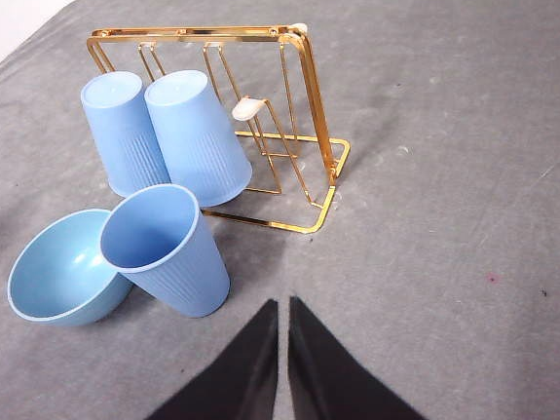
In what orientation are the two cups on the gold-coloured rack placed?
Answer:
The two cups on the rack are placed upside down.
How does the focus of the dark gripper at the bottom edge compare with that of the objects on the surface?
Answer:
The gripper is blurrier.
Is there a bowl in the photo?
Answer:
Yes, there is a bowl in the photo.
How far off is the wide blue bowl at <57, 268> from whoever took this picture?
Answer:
44.5cm from the camera.
